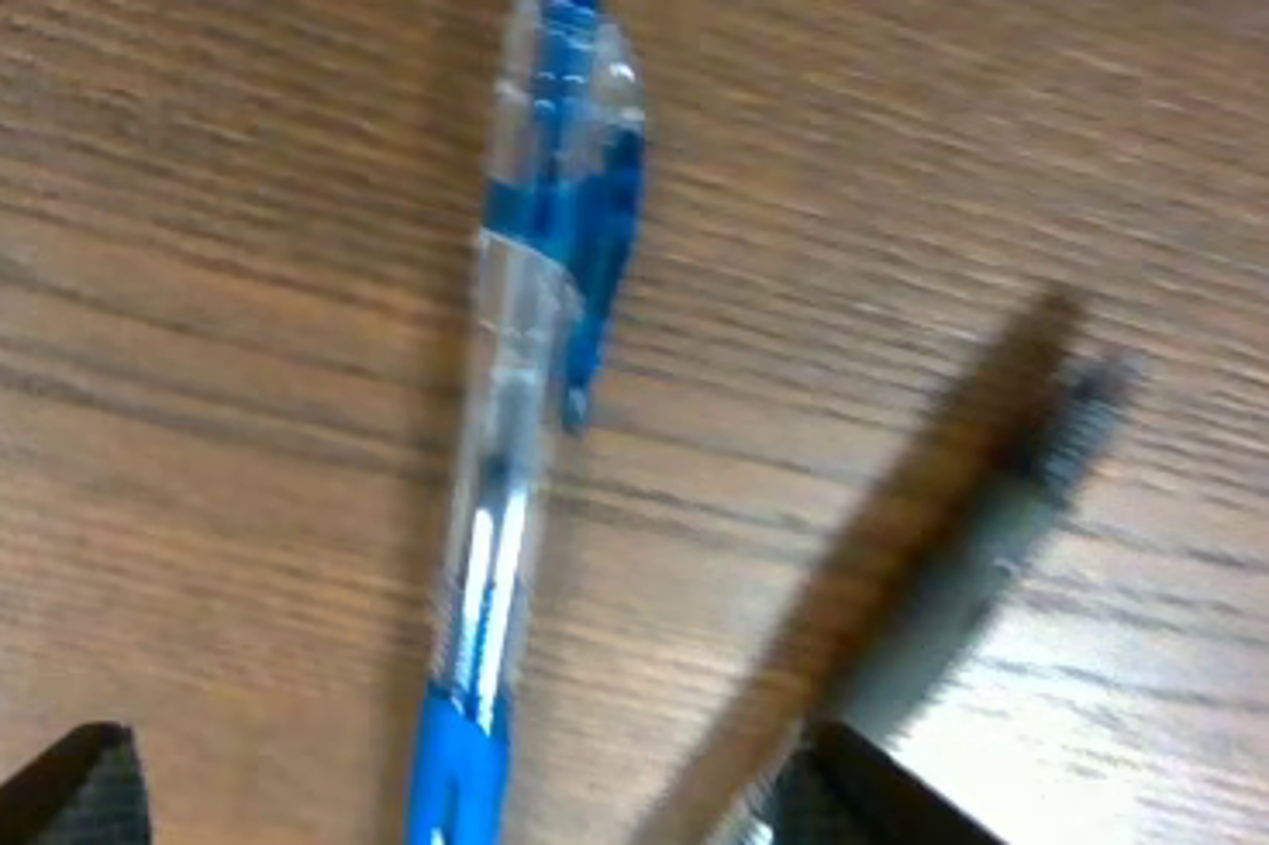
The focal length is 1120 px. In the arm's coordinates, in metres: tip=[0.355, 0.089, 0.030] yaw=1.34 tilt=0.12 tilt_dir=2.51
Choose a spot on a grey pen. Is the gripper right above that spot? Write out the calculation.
Grey pen: pixel (1012, 515)
Where the gripper would land: (461, 582)
Gap right in the image ≈ 0.063 m
Gap up in the image ≈ 0.009 m
Image right, in the arm's axes = (cos(yaw), sin(yaw)) = (cos(1.34), sin(1.34)) = (0.229, 0.973)
Image up, in the arm's axes = (-sin(yaw), cos(yaw)) = (-0.973, 0.229)
Move = gap right × image right + gap up × image up = 0.063 × (0.229, 0.973) + 0.009 × (-0.973, 0.229) = (0.006, 0.063) m
New position = tip + move = (0.355, 0.089) + (0.006, 0.063) = (0.361, 0.152) m
Length of the move = √(0.006² + 0.063²) = 0.063 m
Lined up (within 0.02 m)? 0.063 ≥ 0.02, so no
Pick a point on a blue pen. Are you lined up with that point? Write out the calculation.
Blue pen: pixel (567, 84)
Where the gripper would land: (461, 582)
Gap right in the image ≈ 0.010 m
Gap up in the image ≈ 0.056 m
Image right, in the arm's axes = (cos(yaw), sin(yaw)) = (cos(1.34), sin(1.34)) = (0.229, 0.973)
Image up, in the arm's axes = (-sin(yaw), cos(yaw)) = (-0.973, 0.229)
Move = gap right × image right + gap up × image up = 0.010 × (0.229, 0.973) + 0.056 × (-0.973, 0.229) = (-0.052, 0.023) m
New position = tip + move = (0.355, 0.089) + (-0.052, 0.023) = (0.303, 0.112) m
Length of the move = √((-0.052)² + 0.023²) = 0.057 m
Lined up (within 0.02 m)? 0.057 ≥ 0.02, so no
